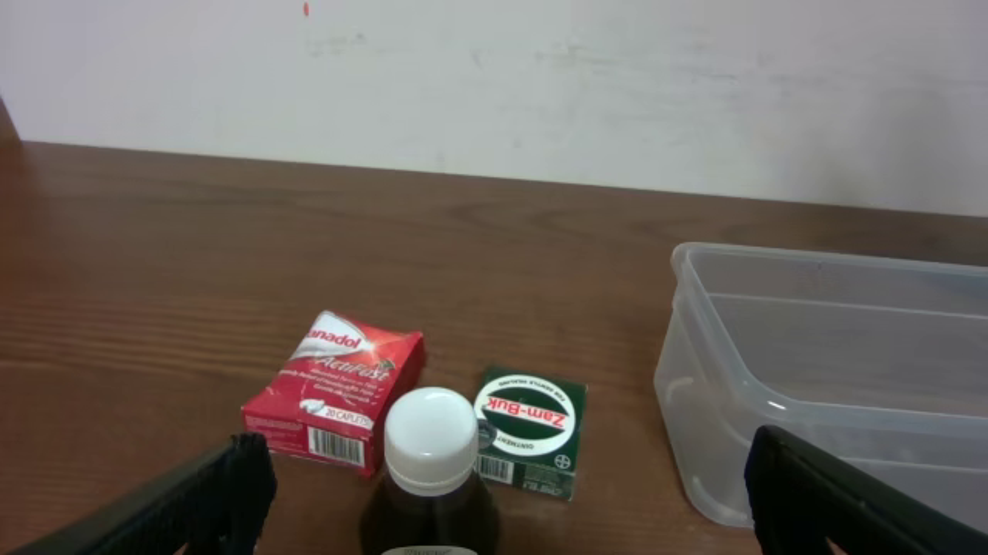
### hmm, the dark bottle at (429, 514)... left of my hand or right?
Left.

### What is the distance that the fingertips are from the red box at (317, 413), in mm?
186 mm.

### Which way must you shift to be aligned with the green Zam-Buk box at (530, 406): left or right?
Right.

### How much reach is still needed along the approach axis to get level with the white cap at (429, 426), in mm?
51 mm.

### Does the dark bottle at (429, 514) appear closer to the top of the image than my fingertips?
No.

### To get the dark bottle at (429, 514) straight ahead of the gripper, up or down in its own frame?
Down.

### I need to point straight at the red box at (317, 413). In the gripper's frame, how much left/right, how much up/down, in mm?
91 mm to the left / 101 mm down.

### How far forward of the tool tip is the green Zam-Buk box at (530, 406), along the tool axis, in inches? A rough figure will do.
6 in.

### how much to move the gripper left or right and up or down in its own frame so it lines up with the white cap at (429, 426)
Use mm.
21 mm to the left / 40 mm down.

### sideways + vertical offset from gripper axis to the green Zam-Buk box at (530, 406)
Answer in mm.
19 mm to the right / 115 mm down.

